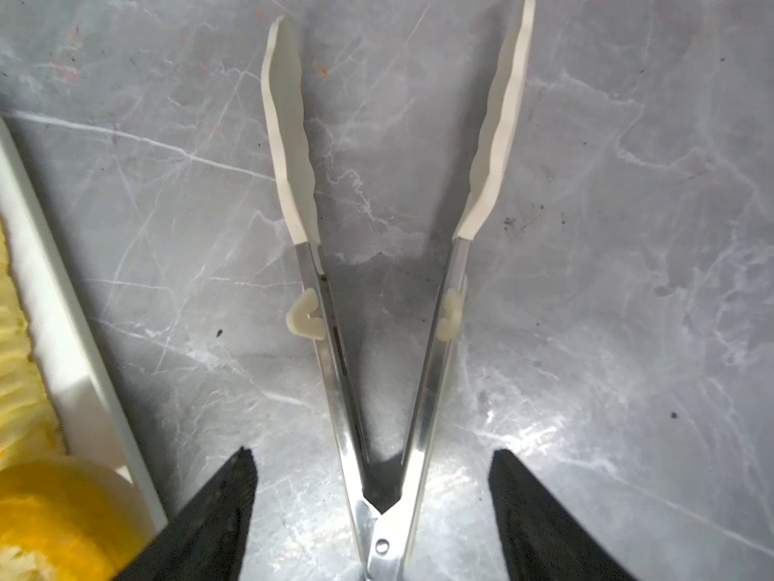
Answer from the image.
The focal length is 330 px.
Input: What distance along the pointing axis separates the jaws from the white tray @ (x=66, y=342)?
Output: approximately 80 mm
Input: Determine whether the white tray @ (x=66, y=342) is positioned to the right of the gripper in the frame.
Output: no
